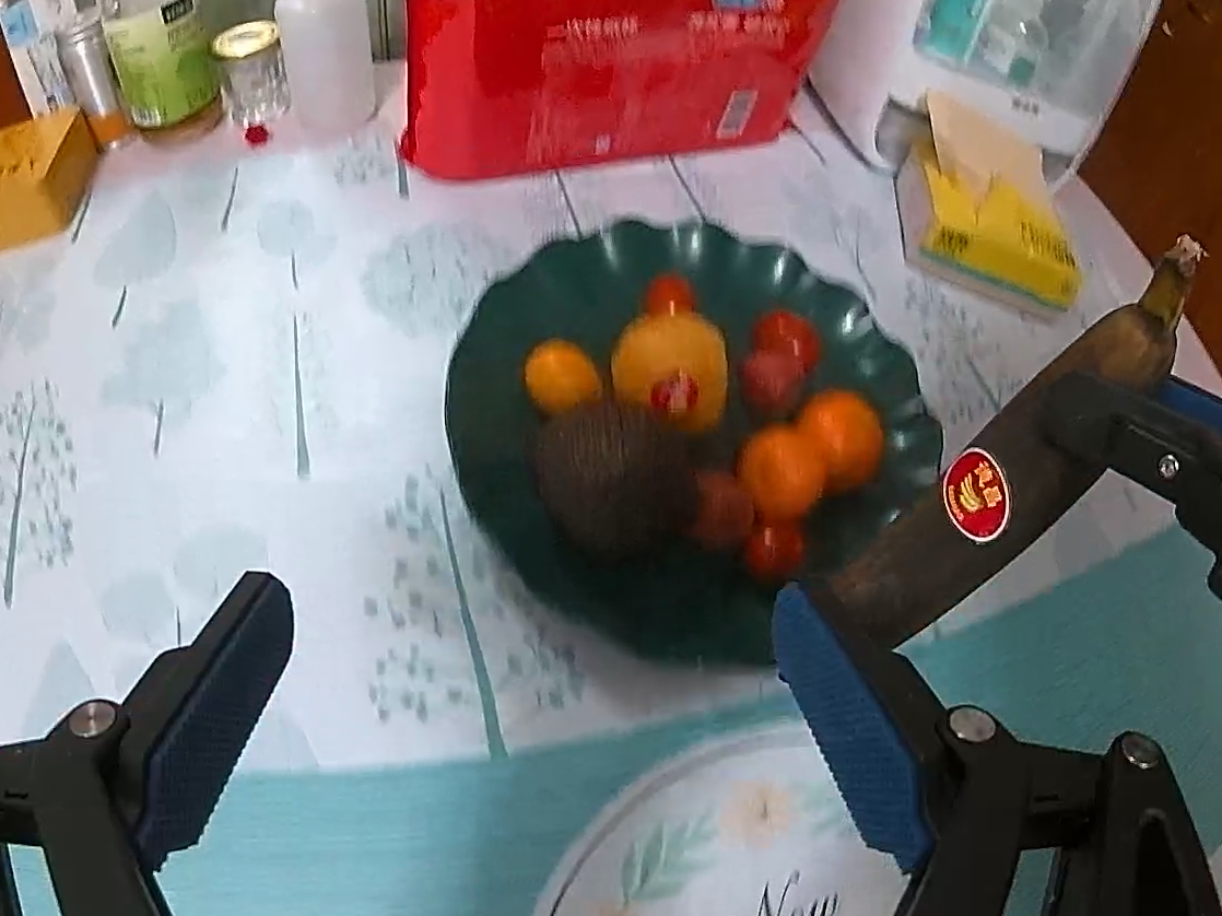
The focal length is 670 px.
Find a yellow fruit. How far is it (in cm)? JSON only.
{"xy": [667, 356], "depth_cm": 27.1}
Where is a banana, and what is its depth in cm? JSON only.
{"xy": [1022, 493], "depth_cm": 13.2}
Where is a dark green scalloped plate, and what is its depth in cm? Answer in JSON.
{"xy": [891, 362], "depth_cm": 31.7}
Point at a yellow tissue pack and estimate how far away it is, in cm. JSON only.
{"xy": [989, 220], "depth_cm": 34.9}
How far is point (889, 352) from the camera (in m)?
0.319
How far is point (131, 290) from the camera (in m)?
0.347
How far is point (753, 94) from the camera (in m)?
0.399
